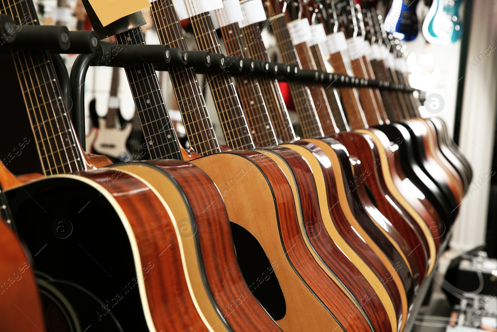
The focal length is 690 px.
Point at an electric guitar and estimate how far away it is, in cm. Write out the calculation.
Pixel: (111, 129)
Endpoints: (113, 157), (115, 67)
Apparent size = √((115 - 113)² + (157 - 67)²) = 90 px
True size ≈ 58.8 cm
Depth = focal length · true size / apparent size = 690 · 58.8 / 90 = 450.8 cm
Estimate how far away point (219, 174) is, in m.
1.649
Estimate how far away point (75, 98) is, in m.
1.541
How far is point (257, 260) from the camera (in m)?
1.673
